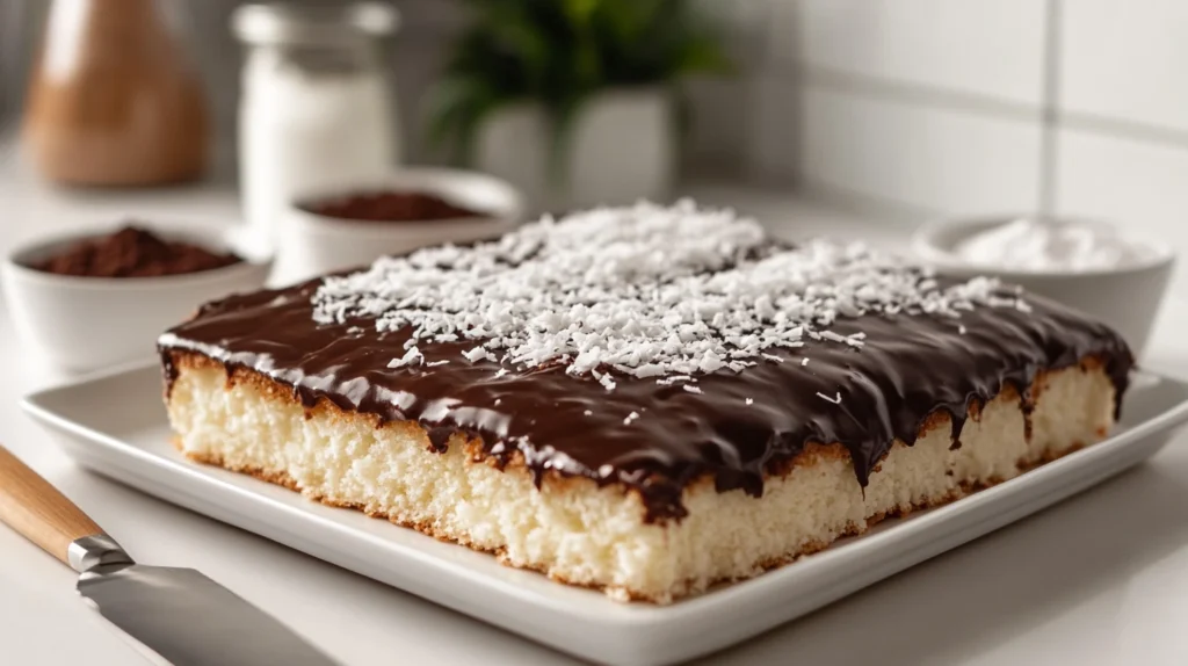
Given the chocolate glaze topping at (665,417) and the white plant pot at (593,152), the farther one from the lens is the white plant pot.
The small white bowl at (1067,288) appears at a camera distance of 757 mm.
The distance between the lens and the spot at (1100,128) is 928 mm.
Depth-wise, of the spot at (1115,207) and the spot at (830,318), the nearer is the spot at (830,318).
